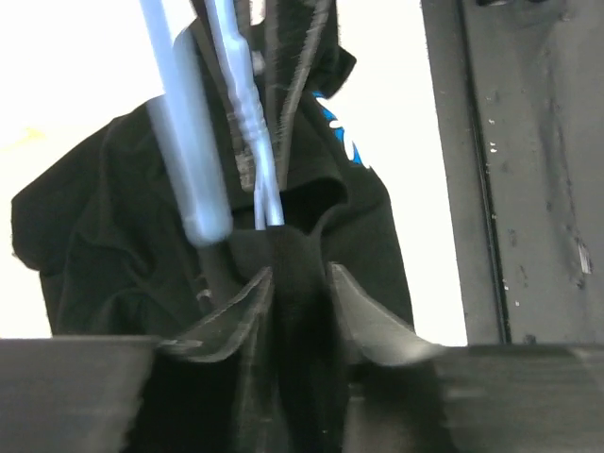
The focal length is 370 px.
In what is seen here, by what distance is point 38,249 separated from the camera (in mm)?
379

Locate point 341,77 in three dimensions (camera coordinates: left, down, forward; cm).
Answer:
(-3.2, -14.2, 34.9)

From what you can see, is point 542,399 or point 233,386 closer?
point 542,399

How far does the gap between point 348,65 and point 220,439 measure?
34.3 centimetres

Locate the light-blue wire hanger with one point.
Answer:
(263, 163)

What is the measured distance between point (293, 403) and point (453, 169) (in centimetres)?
26.4

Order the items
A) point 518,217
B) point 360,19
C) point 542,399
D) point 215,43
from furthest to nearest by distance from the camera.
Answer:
point 360,19 > point 518,217 > point 215,43 > point 542,399

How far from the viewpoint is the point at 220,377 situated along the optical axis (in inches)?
2.21

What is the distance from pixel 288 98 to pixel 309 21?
2.4 centimetres

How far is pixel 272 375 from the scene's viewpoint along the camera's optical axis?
122mm

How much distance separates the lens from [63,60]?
0.434 meters

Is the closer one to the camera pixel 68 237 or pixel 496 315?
pixel 496 315

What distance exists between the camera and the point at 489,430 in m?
0.030

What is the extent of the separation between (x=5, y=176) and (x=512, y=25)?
57.1 cm

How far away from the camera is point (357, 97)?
13.79 inches

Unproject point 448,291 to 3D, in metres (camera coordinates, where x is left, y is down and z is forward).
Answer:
(-0.123, 0.055, 0.322)

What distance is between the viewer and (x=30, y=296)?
42.4cm

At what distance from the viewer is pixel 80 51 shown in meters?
0.428
